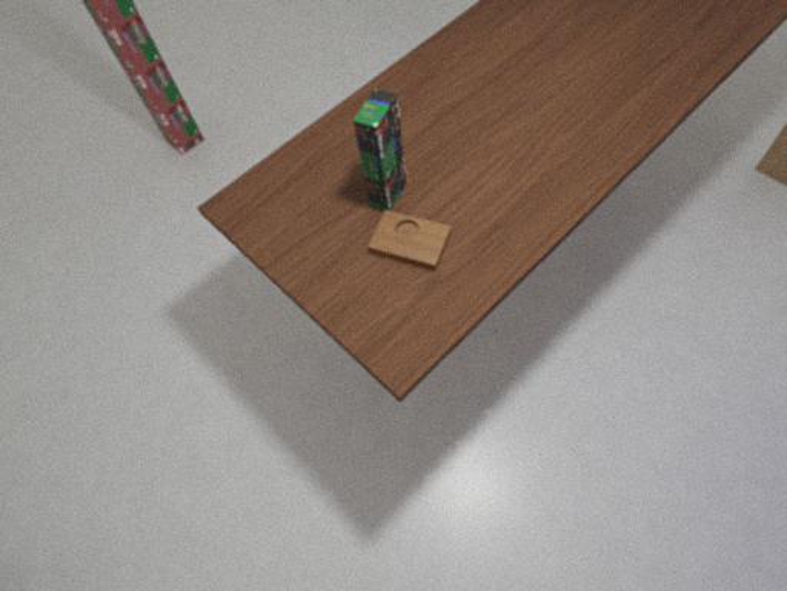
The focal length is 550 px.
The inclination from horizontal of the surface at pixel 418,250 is 0°.
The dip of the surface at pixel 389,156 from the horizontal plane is 90°.
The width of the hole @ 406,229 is 5 cm.
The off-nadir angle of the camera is 30°.
